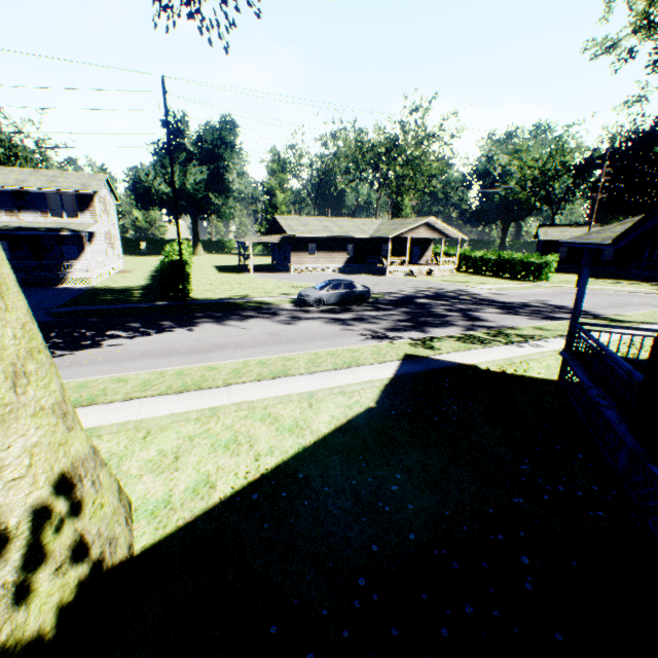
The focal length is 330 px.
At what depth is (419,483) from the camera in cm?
628

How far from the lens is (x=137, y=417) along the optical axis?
8.12m

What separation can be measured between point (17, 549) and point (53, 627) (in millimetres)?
884

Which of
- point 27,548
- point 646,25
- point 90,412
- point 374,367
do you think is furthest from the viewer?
point 646,25

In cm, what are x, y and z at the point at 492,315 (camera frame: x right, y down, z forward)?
(1003, -85, 2012)

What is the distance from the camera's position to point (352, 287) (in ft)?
71.7

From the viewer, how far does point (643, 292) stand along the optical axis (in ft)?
96.8

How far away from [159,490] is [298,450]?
2704mm

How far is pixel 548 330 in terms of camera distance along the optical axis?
16.6 m

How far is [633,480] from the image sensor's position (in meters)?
5.99

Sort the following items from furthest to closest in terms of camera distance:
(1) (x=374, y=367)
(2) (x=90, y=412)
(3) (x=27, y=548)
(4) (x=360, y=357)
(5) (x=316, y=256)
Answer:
(5) (x=316, y=256) → (4) (x=360, y=357) → (1) (x=374, y=367) → (2) (x=90, y=412) → (3) (x=27, y=548)

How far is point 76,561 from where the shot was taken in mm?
3609

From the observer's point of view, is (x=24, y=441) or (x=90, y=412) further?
(x=90, y=412)

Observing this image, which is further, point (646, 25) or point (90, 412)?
point (646, 25)

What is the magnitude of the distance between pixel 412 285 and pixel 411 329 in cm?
1619

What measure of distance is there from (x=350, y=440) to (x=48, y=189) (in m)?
35.6

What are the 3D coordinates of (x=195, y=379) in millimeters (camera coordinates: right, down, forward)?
(-4154, 1588, 10266)

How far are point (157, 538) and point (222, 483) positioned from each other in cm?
132

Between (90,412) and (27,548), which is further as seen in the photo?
(90,412)

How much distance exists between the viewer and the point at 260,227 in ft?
218

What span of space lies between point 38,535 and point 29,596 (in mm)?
514

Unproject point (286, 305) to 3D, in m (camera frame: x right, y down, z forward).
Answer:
(-2.77, -1.50, 21.39)

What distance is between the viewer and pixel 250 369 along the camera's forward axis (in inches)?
438
